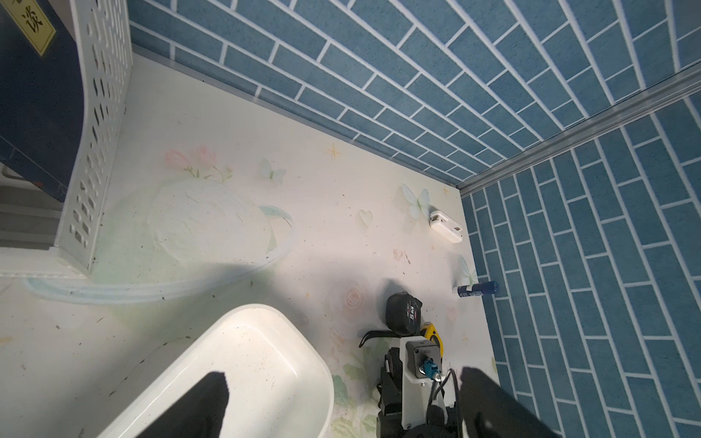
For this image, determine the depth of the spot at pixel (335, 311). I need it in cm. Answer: The z-distance from the camera to the spot at pixel (335, 311) is 39.5 cm.
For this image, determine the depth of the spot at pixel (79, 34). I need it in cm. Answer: The z-distance from the camera to the spot at pixel (79, 34) is 17.6 cm.
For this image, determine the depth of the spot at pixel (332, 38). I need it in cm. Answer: The z-distance from the camera to the spot at pixel (332, 38) is 33.9 cm.
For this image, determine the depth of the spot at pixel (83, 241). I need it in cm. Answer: The z-distance from the camera to the spot at pixel (83, 241) is 22.1 cm.
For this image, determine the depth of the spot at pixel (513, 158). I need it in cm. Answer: The z-distance from the camera to the spot at pixel (513, 158) is 66.0 cm.
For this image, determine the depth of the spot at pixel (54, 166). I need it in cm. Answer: The z-distance from the camera to the spot at pixel (54, 166) is 22.3 cm.
